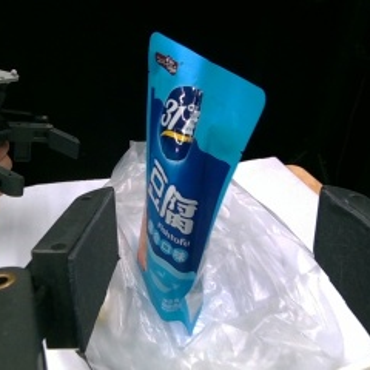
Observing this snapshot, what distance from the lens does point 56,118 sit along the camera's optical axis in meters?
1.12

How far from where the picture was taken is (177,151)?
27.8 centimetres

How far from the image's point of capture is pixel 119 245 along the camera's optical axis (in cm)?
31.8

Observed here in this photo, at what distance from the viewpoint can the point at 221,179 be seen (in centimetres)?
23.5

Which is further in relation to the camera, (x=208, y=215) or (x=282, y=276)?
(x=282, y=276)

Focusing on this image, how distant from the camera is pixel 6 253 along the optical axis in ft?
1.35

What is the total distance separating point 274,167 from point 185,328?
15.42 inches

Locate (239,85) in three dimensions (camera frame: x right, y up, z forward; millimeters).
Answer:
(35, 64, 214)

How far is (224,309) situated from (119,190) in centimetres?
17.6

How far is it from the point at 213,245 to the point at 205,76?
23.7 cm

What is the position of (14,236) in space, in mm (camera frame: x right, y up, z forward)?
(-222, -67, 438)

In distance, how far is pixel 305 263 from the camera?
1.087 feet

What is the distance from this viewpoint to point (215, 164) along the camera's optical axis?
23.6cm

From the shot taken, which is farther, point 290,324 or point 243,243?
point 243,243

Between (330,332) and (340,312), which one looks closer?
(330,332)

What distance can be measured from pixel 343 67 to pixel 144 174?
1.22m

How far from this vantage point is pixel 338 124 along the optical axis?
144.4cm
